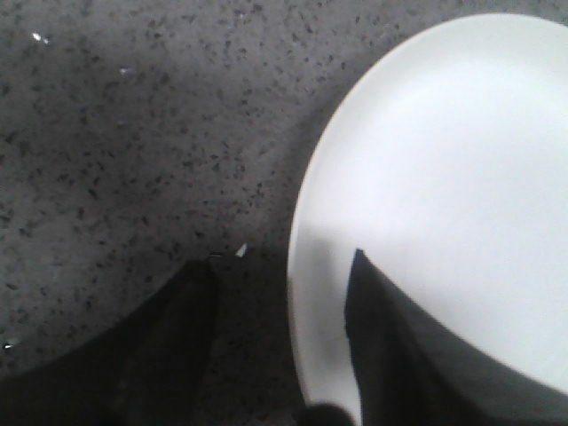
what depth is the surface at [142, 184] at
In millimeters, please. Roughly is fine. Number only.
135
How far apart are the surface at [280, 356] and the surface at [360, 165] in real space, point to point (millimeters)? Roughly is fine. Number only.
69
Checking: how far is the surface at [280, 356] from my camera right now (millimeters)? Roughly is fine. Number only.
140
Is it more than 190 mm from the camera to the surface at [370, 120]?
no
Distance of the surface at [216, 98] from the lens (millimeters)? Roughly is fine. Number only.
146
